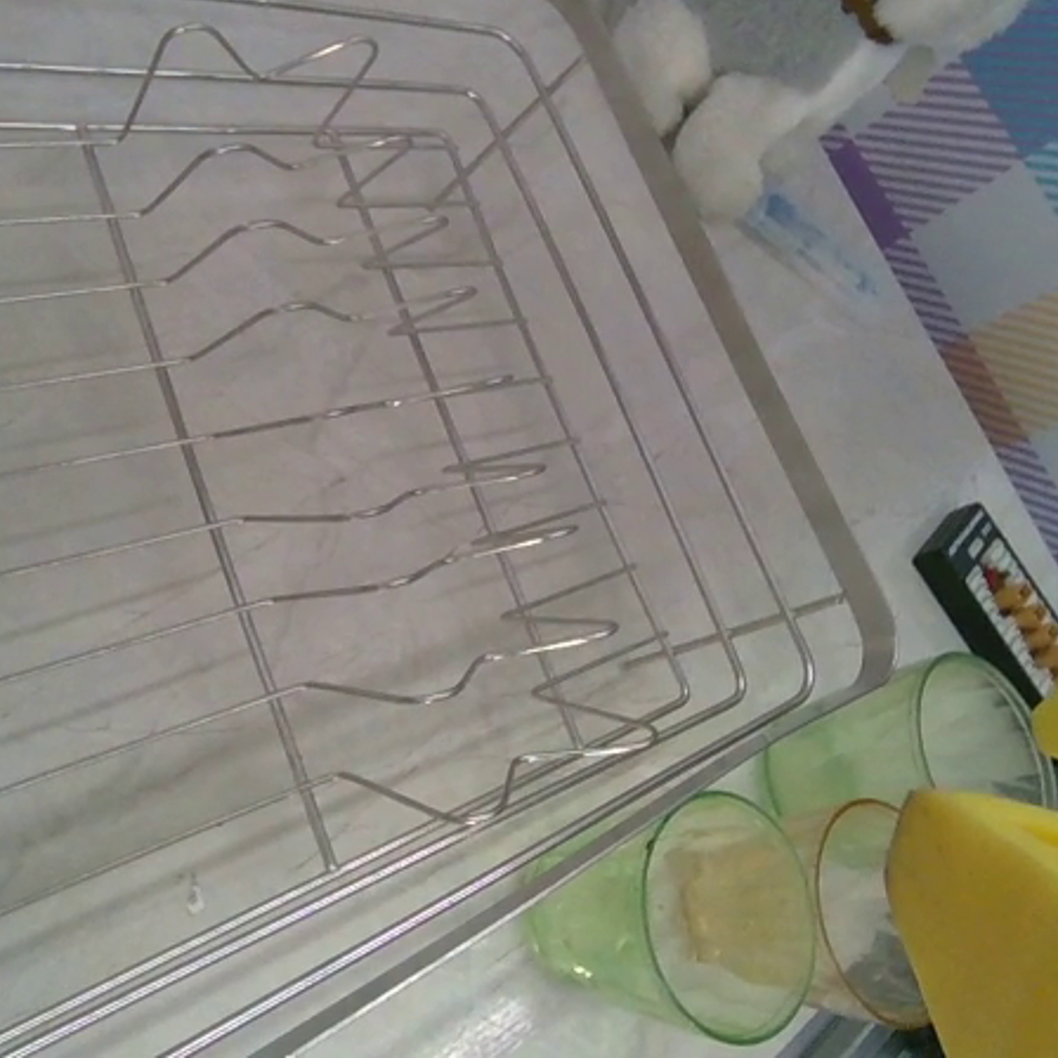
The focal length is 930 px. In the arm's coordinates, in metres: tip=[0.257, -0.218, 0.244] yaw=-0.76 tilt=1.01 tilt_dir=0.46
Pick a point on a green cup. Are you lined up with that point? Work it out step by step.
Green cup: at (688, 926)
Going straight down, the gripper lands at: (50, 920)
Error right in the picture ~ 0.205 m
Error up in the picture ~ -0.001 m
Picture right, in the arm's axes = (cos(yaw), sin(yaw)) = (cos(-0.76), sin(-0.76)) = (0.725, -0.689)
Picture up, in the arm's axes = (-sin(yaw), cos(yaw)) = (0.689, 0.725)
Move = error right * picture right + error up * picture up = 0.205 * (0.725, -0.689) + (-0.001) * (0.689, 0.725) = (0.148, -0.142) m
Goal = tip + move = (0.257, -0.218) + (0.148, -0.142) = (0.405, -0.360) m
Distance to move = sqrt(0.148**2 + (-0.142)**2) = 0.205 m
Lined up (within 0.02 m)? 0.205 >= 0.02, so no
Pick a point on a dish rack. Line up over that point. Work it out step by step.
Dish rack: at (256, 395)
Going straight down, the gripper lands at: (50, 920)
Error right in the picture ~ 0.046 m
Error up in the picture ~ 0.188 m
Picture right, in the arm's axes = (cos(yaw), sin(yaw)) = (cos(-0.76), sin(-0.76)) = (0.725, -0.689)
Picture up, in the arm's axes = (-sin(yaw), cos(yaw)) = (0.689, 0.725)
Move = error right * picture right + error up * picture up = 0.046 * (0.725, -0.689) + 0.188 * (0.689, 0.725) = (0.163, 0.105) m
Goal = tip + move = (0.257, -0.218) + (0.163, 0.105) = (0.420, -0.113) m
Distance to move = sqrt(0.163**2 + 0.105**2) = 0.194 m
Lined up already (within 0.02 m)? 0.194 >= 0.02, so no
